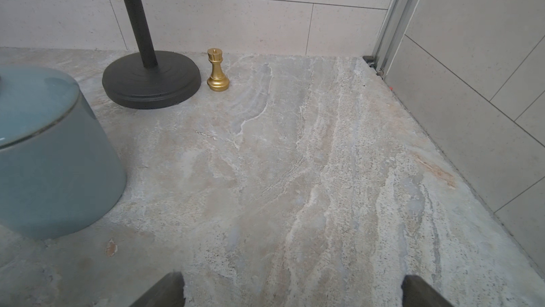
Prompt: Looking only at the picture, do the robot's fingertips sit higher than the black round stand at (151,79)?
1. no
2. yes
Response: 1. no

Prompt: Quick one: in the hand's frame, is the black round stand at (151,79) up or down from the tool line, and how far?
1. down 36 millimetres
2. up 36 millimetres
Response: 2. up 36 millimetres

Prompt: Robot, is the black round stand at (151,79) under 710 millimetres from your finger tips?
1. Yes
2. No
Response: 1. Yes

